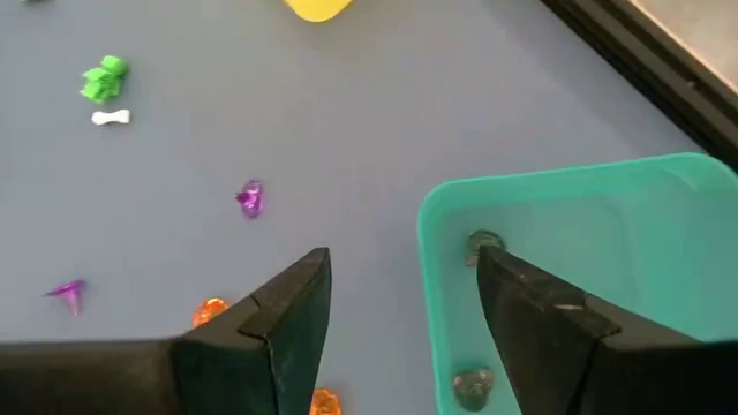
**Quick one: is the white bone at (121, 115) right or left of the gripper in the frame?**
Left.

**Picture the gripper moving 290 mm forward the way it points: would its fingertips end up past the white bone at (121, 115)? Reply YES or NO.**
YES.

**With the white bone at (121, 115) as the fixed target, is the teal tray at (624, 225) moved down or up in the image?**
Up.

